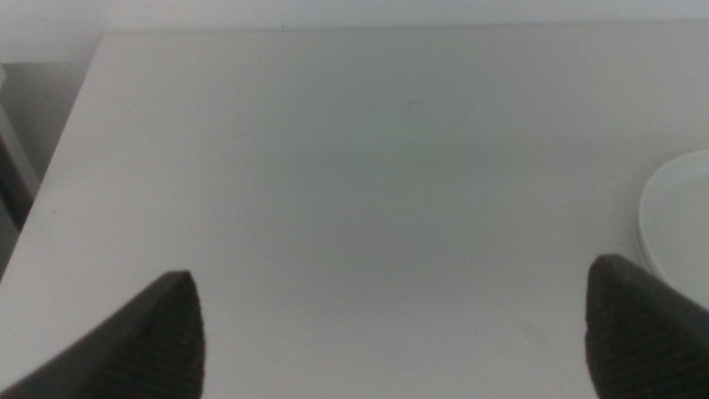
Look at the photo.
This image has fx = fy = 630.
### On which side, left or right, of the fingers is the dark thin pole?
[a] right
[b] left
[b] left

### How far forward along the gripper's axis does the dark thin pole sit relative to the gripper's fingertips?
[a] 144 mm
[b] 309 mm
[b] 309 mm

